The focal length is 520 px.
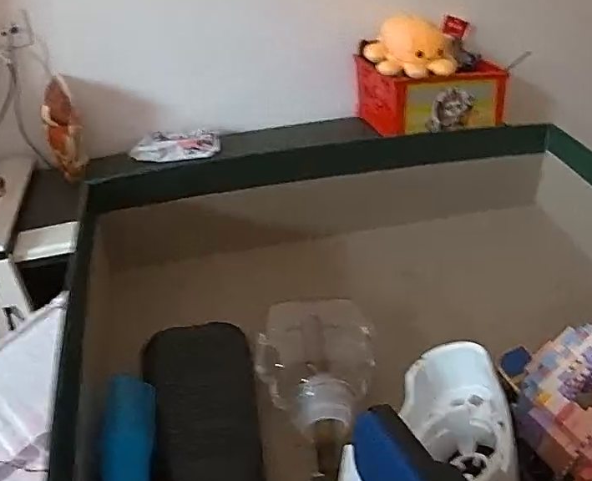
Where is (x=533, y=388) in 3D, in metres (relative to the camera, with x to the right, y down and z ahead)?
(0.083, 0.047, 0.157)

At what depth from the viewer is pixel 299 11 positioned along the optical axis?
1104 mm

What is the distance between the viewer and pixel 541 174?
0.30 m

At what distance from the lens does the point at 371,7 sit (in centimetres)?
114.7

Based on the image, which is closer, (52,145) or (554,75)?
(52,145)

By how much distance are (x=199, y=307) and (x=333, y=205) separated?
91 mm

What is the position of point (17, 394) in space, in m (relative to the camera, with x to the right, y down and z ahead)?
(-0.119, 0.068, 0.193)

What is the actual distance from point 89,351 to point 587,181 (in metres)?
0.28

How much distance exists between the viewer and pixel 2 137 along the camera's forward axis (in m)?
1.02

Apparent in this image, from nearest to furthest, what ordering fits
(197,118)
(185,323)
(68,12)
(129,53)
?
(185,323) < (68,12) < (129,53) < (197,118)

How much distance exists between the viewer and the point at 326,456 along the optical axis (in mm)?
163

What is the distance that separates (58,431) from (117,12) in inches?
41.75

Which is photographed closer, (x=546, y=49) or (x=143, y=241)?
(x=143, y=241)

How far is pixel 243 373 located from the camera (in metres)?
0.19

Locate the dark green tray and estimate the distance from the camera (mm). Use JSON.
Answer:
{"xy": [55, 468], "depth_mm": 114}

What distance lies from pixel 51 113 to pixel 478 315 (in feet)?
3.17

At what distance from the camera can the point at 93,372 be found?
16.5cm

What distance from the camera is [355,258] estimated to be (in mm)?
270
